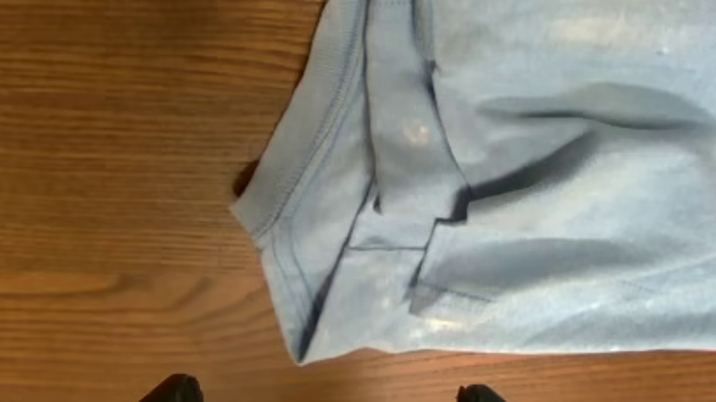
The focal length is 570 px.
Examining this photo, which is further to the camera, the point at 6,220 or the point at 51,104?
the point at 6,220

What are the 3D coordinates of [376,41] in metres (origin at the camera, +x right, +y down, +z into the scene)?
(0.007, -0.059, 0.211)

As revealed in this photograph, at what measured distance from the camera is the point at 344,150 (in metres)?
0.235

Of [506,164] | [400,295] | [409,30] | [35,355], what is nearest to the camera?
[409,30]

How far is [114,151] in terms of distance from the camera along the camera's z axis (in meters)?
0.232

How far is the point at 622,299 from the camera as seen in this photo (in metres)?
0.273

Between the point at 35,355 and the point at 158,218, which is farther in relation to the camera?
the point at 35,355

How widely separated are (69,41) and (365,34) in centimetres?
11.1

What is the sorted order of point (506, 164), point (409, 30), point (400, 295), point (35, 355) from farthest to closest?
point (35, 355), point (400, 295), point (506, 164), point (409, 30)

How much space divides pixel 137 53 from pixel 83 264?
0.359 ft

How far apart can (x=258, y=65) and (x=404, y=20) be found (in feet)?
0.186

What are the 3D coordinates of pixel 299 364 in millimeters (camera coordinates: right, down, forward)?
(-30, 82, 286)

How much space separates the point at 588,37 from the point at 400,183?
0.291 feet

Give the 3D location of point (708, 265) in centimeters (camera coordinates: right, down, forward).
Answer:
(16.0, 3.0, 26.7)

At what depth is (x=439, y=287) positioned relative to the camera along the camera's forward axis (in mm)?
257

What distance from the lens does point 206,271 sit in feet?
0.871

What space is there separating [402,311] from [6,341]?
0.207 metres

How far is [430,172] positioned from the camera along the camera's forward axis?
236 mm

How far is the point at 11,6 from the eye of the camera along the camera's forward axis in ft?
0.658

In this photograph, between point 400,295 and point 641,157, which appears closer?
point 641,157

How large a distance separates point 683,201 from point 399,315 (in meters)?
0.133

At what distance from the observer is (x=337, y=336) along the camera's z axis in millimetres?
273

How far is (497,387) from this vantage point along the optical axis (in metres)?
0.306
